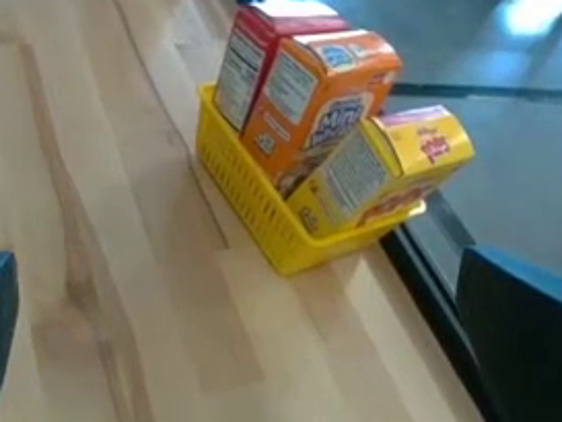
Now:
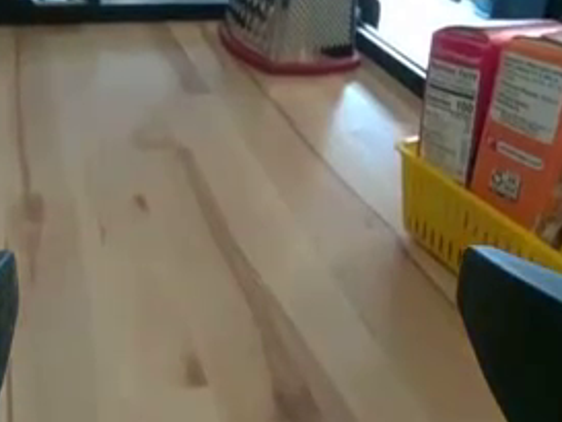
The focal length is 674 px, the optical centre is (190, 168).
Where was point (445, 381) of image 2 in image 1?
[192, 280]
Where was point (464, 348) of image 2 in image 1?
[212, 255]
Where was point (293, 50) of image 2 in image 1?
out of view
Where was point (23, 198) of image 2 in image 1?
out of view
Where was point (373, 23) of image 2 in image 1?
out of view
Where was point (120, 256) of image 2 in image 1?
out of view
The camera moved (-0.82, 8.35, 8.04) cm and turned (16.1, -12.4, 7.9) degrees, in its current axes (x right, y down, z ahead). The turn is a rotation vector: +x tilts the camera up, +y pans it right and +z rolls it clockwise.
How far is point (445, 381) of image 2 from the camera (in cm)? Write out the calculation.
In image 1: (192, 280)
Lens distortion: small
Corrected for the turn = (192, 280) rotated by (-16.1, 12.4, -7.9) degrees = (380, 484)
Parallax in y = 484 - 381 = 103 px
Pixels from centre = 484 - 168 = 316 px
Depth = (focal length * move down - pixels from centre * move ahead) / parallax = (674 * 8.35 - 316 * 8.04) / 103 = (5627.9 - 2540.64) / 103 = 3087.26 / 103 = 30.0 cm
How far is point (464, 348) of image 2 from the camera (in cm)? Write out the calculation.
In image 1: (212, 255)
Lens distortion: small
Corrected for the turn = (212, 255) rotated by (-16.1, 12.4, -7.9) degrees = (398, 452)
Parallax in y = 452 - 348 = 104 px
Pixels from centre = 452 - 168 = 284 px
Depth = (focal length * move down - pixels from centre * move ahead) / parallax = (674 * 8.35 - 284 * 8.04) / 104 = (5627.9 - 2283.36) / 104 = 3344.54 / 104 = 32.2 cm
